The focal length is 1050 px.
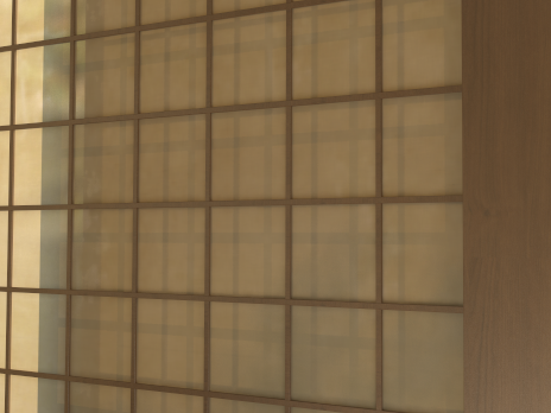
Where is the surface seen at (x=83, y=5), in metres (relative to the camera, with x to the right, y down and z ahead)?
(-0.57, -0.59, 3.08)

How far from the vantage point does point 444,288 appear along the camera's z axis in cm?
241

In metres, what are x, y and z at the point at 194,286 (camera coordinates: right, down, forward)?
(-0.22, 0.21, 2.81)

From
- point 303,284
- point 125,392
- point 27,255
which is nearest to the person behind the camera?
point 303,284

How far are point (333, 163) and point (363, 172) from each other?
89 mm

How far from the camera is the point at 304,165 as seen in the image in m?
2.63

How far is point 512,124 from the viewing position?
88.1 inches

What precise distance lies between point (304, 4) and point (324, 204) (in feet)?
1.67

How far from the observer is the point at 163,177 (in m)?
2.88

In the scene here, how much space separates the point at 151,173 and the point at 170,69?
0.96 ft

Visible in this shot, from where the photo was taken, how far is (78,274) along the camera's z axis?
3051 millimetres

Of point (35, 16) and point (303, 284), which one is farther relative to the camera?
point (35, 16)

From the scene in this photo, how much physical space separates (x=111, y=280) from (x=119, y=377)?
273mm

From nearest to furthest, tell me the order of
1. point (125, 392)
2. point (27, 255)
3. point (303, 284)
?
point (303, 284) < point (125, 392) < point (27, 255)

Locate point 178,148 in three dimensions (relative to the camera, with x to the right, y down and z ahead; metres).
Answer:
(-0.26, -0.16, 2.86)

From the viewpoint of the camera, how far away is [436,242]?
95.6 inches

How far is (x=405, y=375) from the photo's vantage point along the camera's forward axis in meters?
2.46

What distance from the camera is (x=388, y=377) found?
2.49m

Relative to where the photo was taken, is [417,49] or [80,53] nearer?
[417,49]

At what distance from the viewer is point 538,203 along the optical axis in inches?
86.7

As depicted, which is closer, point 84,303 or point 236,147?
point 236,147

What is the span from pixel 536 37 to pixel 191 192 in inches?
40.7

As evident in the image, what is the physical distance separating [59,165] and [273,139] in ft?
2.52
